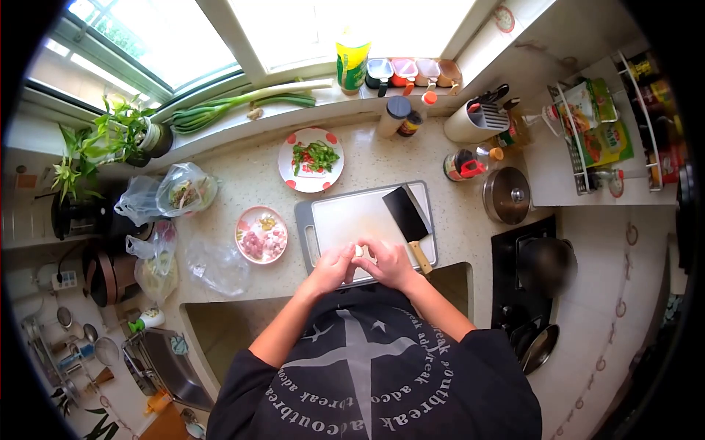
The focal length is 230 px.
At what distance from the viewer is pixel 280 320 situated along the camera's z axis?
15.26 inches

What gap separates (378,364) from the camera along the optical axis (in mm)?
273

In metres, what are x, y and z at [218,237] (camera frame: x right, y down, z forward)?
(-0.446, 0.080, 0.702)

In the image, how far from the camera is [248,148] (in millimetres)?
687

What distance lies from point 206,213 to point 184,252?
18.4cm

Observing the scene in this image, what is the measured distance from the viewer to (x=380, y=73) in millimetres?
519

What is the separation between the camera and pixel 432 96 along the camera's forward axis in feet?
1.536

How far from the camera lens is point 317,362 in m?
0.299

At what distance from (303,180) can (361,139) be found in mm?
232

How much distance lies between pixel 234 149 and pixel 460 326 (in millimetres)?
810

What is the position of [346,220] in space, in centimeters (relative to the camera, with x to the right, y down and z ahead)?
(0.1, 1.8, 70.2)

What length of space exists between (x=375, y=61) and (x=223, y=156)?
0.570 m

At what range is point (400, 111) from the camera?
1.702ft

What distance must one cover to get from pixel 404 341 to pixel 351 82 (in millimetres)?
544

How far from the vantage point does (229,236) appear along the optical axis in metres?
0.713

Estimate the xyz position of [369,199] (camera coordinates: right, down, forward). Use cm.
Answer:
(7.2, -4.9, 70.3)

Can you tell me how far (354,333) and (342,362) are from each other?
3.45 inches

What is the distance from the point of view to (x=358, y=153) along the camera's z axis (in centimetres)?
71.7
